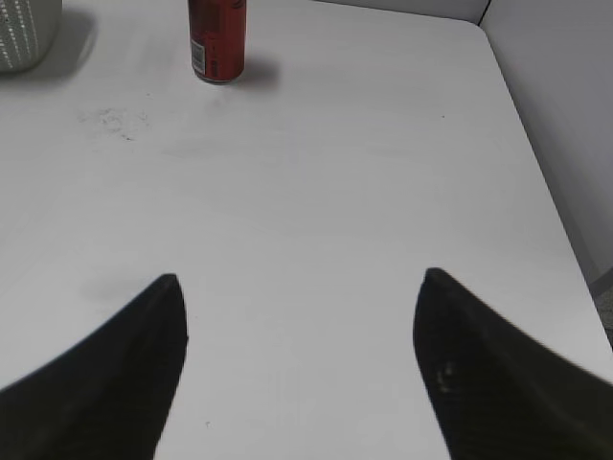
Checking: how far is the point at (365, 171) from my camera right now? [meters] 0.449 metres
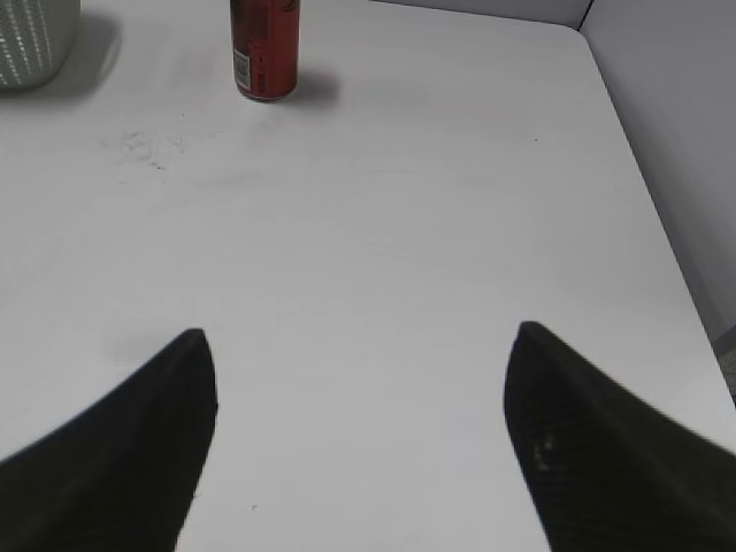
Checking: how far is the point at (642, 100) from my camera right now? [meters] 0.550 metres
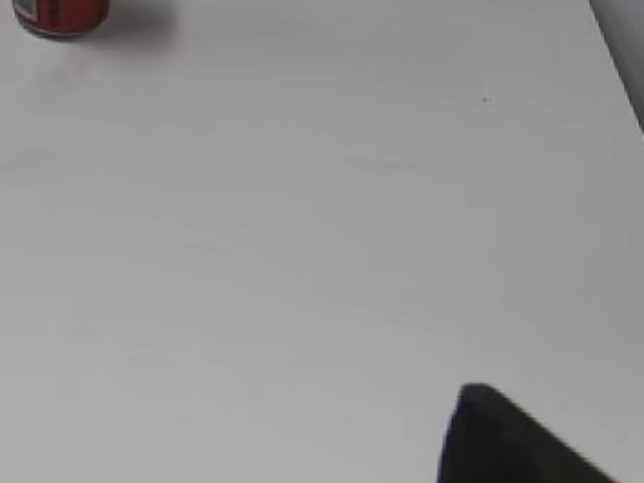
Checking: how far is the point at (66, 413) from my camera right now? [meters] 0.347 metres
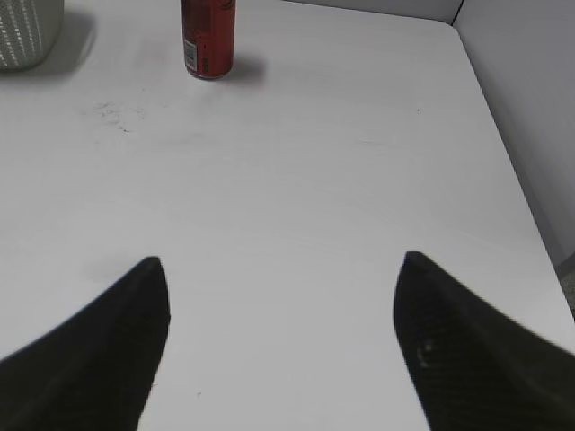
Checking: how far is the point at (48, 95) from my camera right now? [meters] 0.453 metres
